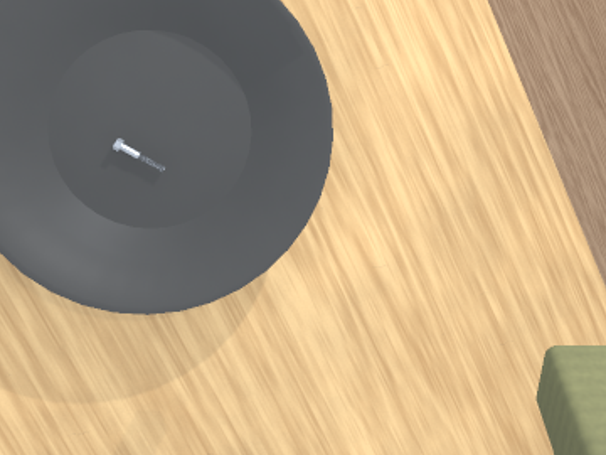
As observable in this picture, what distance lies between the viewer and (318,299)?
1.086 ft

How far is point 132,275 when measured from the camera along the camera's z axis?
0.971 ft

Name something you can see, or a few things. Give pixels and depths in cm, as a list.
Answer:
- plate (154, 88): 29.4 cm
- bolt (135, 154): 29.4 cm

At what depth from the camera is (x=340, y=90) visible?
316mm

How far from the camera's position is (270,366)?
13.04 inches

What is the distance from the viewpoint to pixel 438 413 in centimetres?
35.5

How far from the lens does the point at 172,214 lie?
1.001 feet

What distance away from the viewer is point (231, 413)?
1.086ft
